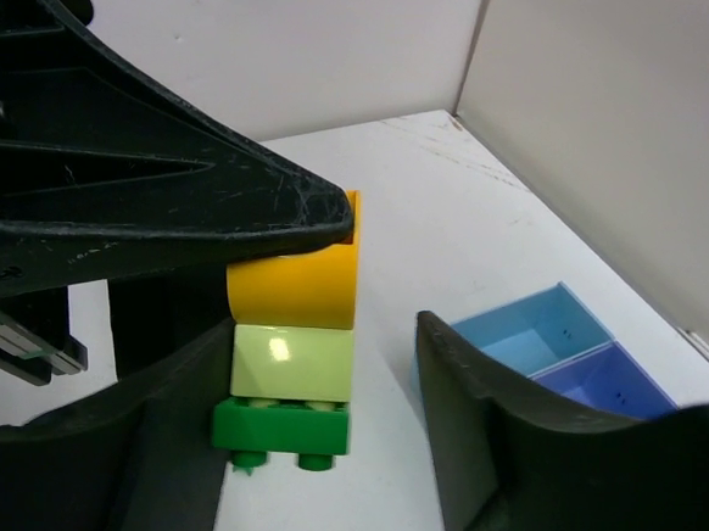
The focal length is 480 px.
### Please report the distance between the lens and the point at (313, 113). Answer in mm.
768

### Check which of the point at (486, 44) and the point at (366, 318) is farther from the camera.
point at (486, 44)

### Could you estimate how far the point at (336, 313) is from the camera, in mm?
117

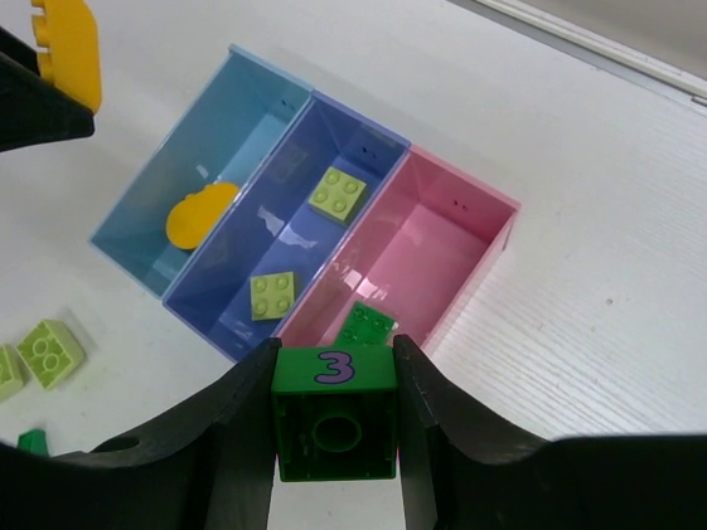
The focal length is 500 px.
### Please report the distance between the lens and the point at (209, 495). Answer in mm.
69

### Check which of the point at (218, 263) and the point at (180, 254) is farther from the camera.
point at (180, 254)

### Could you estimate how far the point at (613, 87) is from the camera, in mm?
358

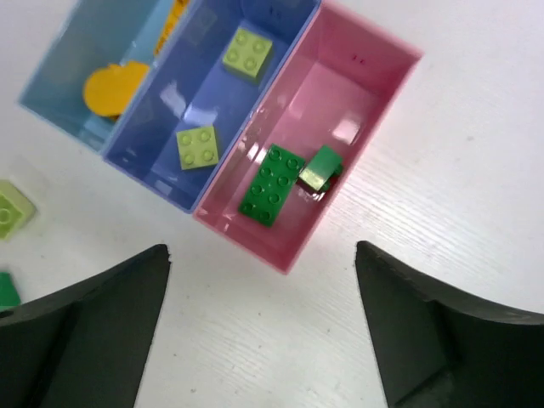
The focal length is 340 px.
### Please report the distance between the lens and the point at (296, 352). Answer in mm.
287

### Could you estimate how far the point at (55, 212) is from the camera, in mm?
304

